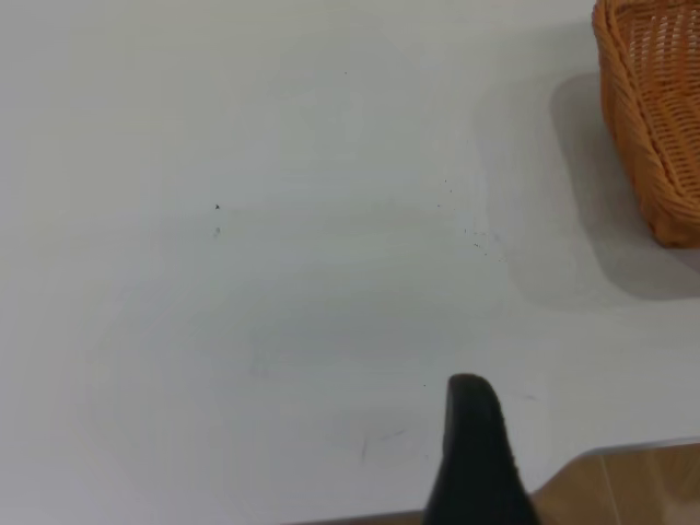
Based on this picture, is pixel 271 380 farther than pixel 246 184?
No

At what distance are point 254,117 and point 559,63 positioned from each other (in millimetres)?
257

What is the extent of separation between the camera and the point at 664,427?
1.371ft

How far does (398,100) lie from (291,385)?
10.05 inches

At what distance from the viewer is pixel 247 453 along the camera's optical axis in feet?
1.38

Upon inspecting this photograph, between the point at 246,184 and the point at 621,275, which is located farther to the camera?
the point at 246,184

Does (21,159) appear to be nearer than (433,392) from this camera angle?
No

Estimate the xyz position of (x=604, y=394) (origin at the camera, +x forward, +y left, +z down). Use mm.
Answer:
(428, -156, 79)

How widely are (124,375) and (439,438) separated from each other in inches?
15.20

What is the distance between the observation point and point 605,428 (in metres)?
0.42

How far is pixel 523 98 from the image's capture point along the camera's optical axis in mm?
547

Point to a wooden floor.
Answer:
(623, 492)

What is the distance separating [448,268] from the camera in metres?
0.47

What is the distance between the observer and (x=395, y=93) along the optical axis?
21.83 inches

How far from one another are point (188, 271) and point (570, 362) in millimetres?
270

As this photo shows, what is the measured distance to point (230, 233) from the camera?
496mm

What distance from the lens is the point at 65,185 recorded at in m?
0.52

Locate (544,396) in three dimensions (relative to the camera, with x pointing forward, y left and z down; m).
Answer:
(0.428, -0.119, 0.080)
